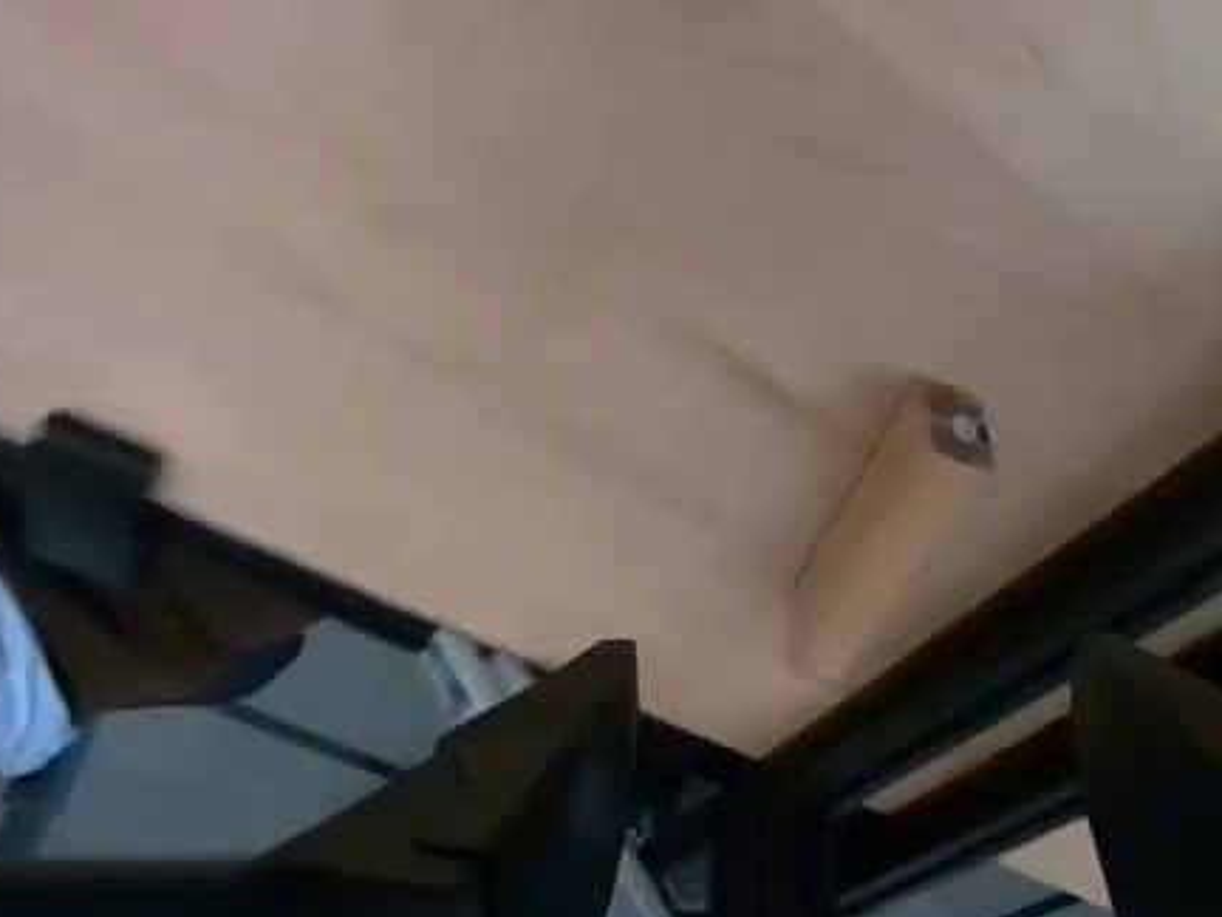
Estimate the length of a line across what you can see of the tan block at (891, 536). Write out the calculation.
True span: about 2.2 cm
Edges: (839, 506), (922, 555)
Apparent span = sqrt((922 - 839)^2 + (555 - 506)^2) = 96 px
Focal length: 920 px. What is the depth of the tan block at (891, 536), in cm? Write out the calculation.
Distance from the camera = focal length * true span / apparent span = 920 * 2.2 / 96 = 21.1 cm
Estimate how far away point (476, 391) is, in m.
0.199
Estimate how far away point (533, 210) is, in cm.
16.8
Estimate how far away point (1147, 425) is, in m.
0.191
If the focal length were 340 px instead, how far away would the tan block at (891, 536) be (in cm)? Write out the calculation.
Distance from the camera = focal length * true span / apparent span = 340 * 2.2 / 96 = 7.8 cm
